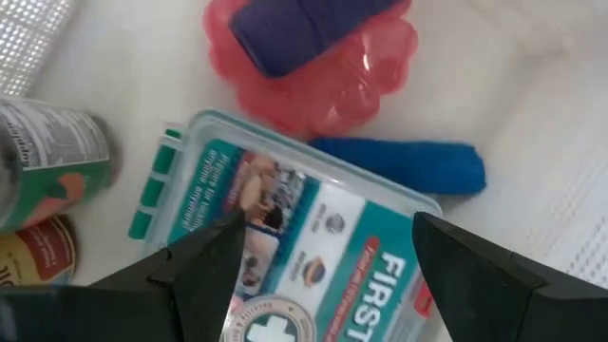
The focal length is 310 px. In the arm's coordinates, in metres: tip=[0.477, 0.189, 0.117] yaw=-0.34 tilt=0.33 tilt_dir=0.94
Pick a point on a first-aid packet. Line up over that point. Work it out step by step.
First-aid packet: pixel (294, 252)
Spot straight below the gripper: (328, 220)
Offset right in the image ≈ -0.013 m
Offset up in the image ≈ -0.011 m
Image right, in the arm's axes = (cos(yaw), sin(yaw)) = (cos(-0.34), sin(-0.34)) = (0.943, -0.333)
Image up, in the arm's axes = (-sin(yaw), cos(yaw)) = (0.333, 0.943)
Move = offset right × image right + offset up × image up = -0.013 × (0.943, -0.333) + (-0.011) × (0.333, 0.943) = (-0.016, -0.006) m
New position = tip + move = (0.477, 0.189) + (-0.016, -0.006) = (0.461, 0.183) m
Length of the move = √((-0.016)² + (-0.006)²) = 0.017 m
Lined up to begin with (within 0.02 m)? 0.017 < 0.02, so yes
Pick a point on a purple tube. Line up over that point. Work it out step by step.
Purple tube: pixel (294, 28)
Spot straight below the gripper: (328, 220)
Offset right in the image ≈ -0.011 m
Offset up in the image ≈ 0.089 m
Image right, in the arm's axes = (cos(yaw), sin(yaw)) = (cos(-0.34), sin(-0.34)) = (0.943, -0.333)
Image up, in the arm's axes = (-sin(yaw), cos(yaw)) = (0.333, 0.943)
Move = offset right × image right + offset up × image up = -0.011 × (0.943, -0.333) + 0.089 × (0.333, 0.943) = (0.019, 0.088) m
New position = tip + move = (0.477, 0.189) + (0.019, 0.088) = (0.496, 0.277) m
Length of the move = √(0.019² + 0.088²) = 0.090 m
Lined up to begin with (within 0.02 m)? 0.090 ≥ 0.02, so no
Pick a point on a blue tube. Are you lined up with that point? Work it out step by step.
Blue tube: pixel (404, 166)
Spot straight below the gripper: (328, 220)
Offset right in the image ≈ 0.055 m
Offset up in the image ≈ 0.022 m
Image right, in the arm's axes = (cos(yaw), sin(yaw)) = (cos(-0.34), sin(-0.34)) = (0.943, -0.333)
Image up, in the arm's axes = (-sin(yaw), cos(yaw)) = (0.333, 0.943)
Move = offset right × image right + offset up × image up = 0.055 × (0.943, -0.333) + 0.022 × (0.333, 0.943) = (0.059, 0.002) m
New position = tip + move = (0.477, 0.189) + (0.059, 0.002) = (0.536, 0.191) m
Length of the move = √(0.059² + 0.002²) = 0.059 m
Lined up (within 0.02 m)? 0.059 ≥ 0.02, so no
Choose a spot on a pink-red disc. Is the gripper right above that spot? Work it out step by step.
Pink-red disc: pixel (317, 71)
Spot straight below the gripper: (328, 220)
Offset right in the image ≈ 0.003 m
Offset up in the image ≈ 0.075 m
Image right, in the arm's axes = (cos(yaw), sin(yaw)) = (cos(-0.34), sin(-0.34)) = (0.943, -0.333)
Image up, in the arm's axes = (-sin(yaw), cos(yaw)) = (0.333, 0.943)
Move = offset right × image right + offset up × image up = 0.003 × (0.943, -0.333) + 0.075 × (0.333, 0.943) = (0.028, 0.070) m
New position = tip + move = (0.477, 0.189) + (0.028, 0.070) = (0.505, 0.259) m
Length of the move = √(0.028² + 0.070²) = 0.075 m
Lined up (within 0.02 m)? 0.075 ≥ 0.02, so no
